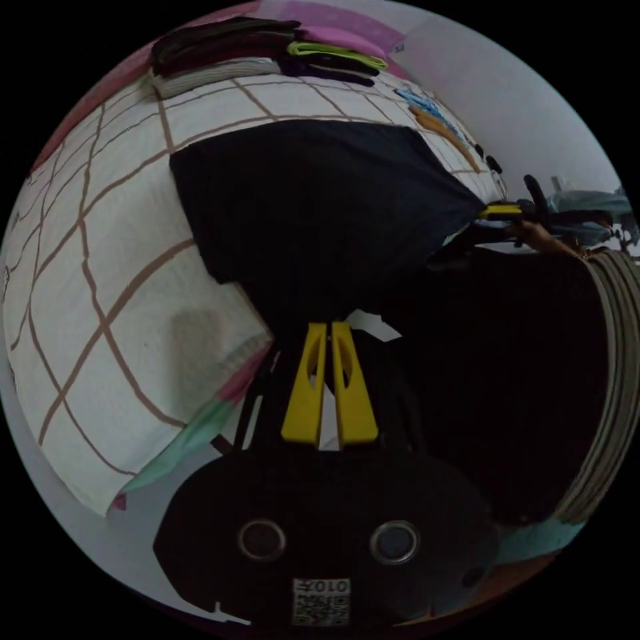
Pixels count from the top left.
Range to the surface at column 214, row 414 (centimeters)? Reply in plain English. In this image, the depth of the surface at column 214, row 414 is roughly 20.4 centimeters.
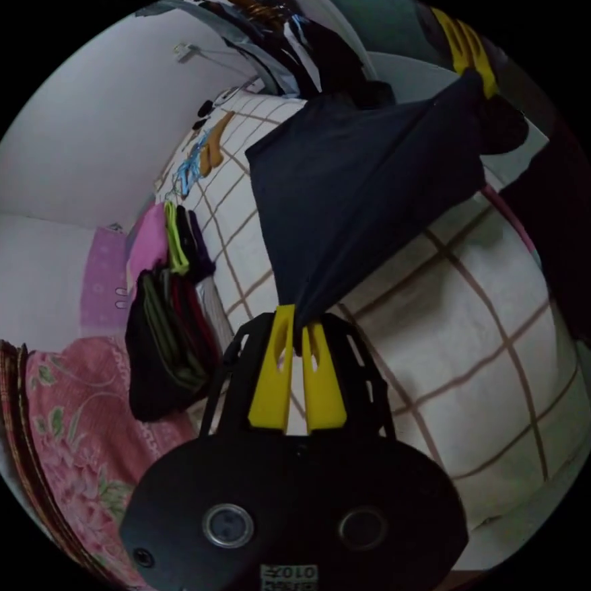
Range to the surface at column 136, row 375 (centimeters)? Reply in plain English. In this image, the depth of the surface at column 136, row 375 is roughly 35.6 centimeters.
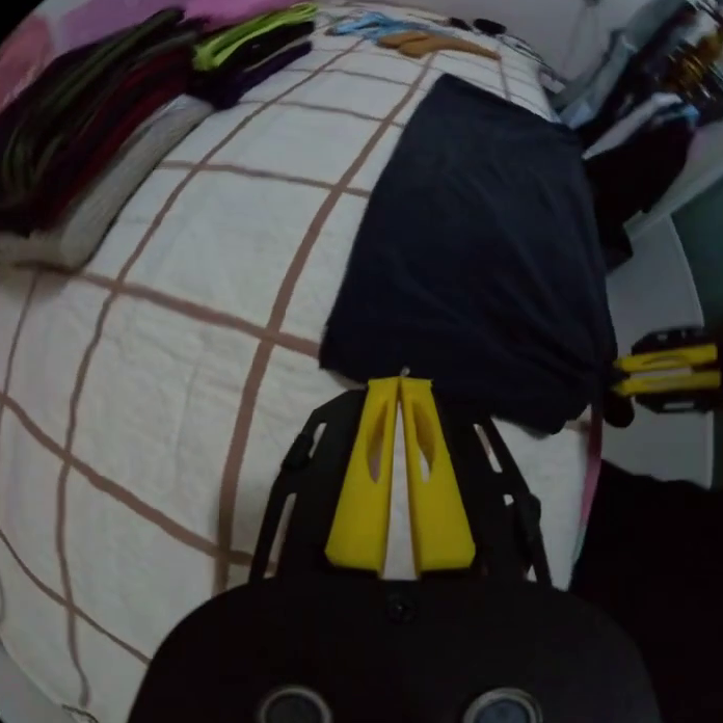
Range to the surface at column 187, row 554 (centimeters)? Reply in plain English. In this image, the depth of the surface at column 187, row 554 is roughly 17.8 centimeters.
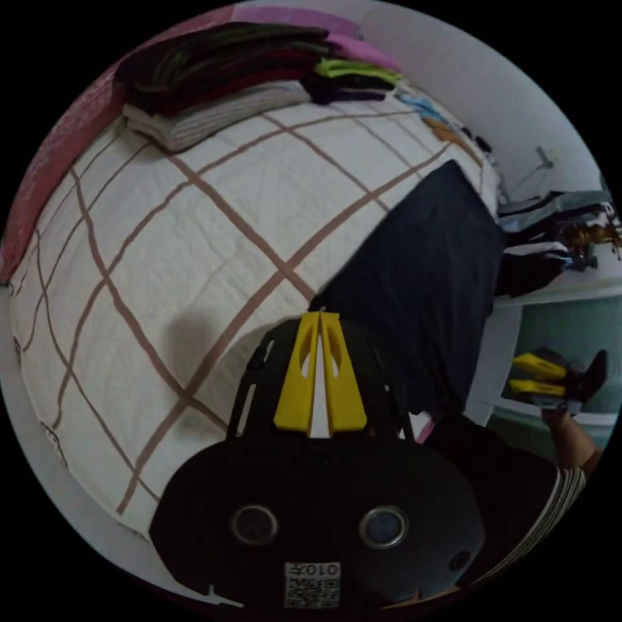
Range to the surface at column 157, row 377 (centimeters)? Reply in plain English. In this image, the depth of the surface at column 157, row 377 is roughly 14.9 centimeters.
